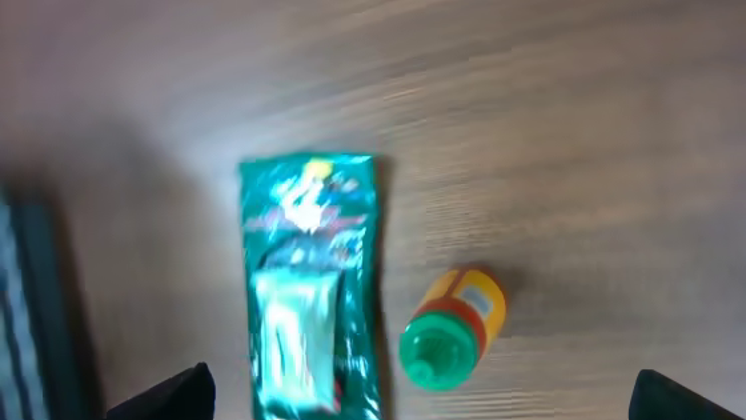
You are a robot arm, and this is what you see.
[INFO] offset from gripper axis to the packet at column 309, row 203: Left 10.0 centimeters / down 6.4 centimeters
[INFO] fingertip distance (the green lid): 12.7 centimeters
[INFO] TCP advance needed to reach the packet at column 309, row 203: 28.2 centimeters
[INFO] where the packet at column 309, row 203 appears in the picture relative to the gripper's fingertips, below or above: Above
